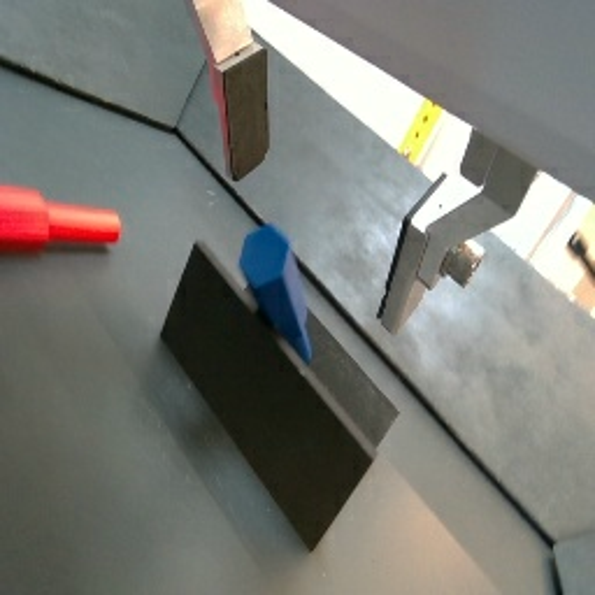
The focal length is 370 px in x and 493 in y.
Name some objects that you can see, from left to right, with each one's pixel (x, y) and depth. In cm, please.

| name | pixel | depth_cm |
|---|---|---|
| red plastic marker | [29, 221] | 18.0 |
| blue hexagonal peg | [268, 263] | 15.0 |
| black rectangular holder | [310, 435] | 16.5 |

